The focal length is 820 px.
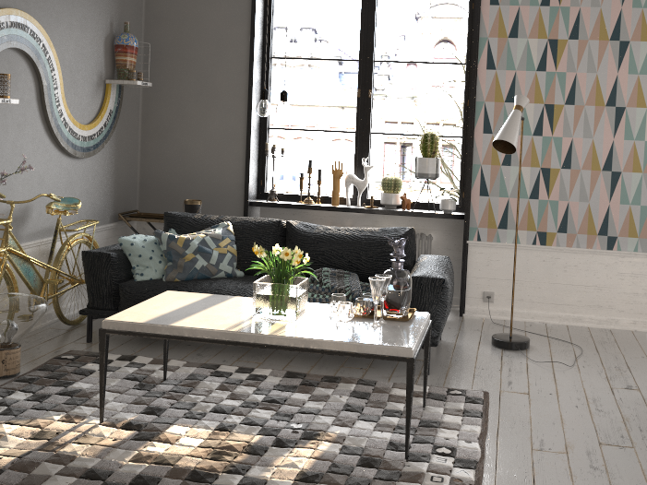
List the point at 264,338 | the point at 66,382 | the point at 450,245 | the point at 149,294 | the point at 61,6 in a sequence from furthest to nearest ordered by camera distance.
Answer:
the point at 450,245 → the point at 61,6 → the point at 149,294 → the point at 66,382 → the point at 264,338

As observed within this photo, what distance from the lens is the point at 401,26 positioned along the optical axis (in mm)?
36518

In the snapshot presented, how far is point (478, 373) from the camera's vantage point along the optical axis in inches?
194

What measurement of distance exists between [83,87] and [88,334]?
1820 mm

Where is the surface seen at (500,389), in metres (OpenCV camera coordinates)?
(1.00, 0.83, 4.65)

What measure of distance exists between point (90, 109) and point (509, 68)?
3151 millimetres

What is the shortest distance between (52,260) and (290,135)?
110 feet

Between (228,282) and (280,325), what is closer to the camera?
(280,325)

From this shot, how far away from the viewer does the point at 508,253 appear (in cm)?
628

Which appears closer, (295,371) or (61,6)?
(295,371)

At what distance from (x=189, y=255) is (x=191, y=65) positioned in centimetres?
207

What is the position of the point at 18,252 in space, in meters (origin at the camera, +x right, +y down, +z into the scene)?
(-1.81, 0.05, 5.00)

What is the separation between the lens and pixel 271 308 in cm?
394

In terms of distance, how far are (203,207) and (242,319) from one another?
3.02 metres

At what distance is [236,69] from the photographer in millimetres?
6600

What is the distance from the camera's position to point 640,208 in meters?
6.02

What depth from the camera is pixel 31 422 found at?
3.91m

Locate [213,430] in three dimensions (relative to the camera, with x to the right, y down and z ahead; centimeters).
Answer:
(-50, 86, 390)

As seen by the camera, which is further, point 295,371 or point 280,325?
point 295,371

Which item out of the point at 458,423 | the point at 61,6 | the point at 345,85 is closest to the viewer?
the point at 458,423

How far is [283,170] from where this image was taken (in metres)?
38.7

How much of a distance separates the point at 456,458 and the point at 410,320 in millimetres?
707

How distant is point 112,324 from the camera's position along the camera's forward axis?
12.6ft
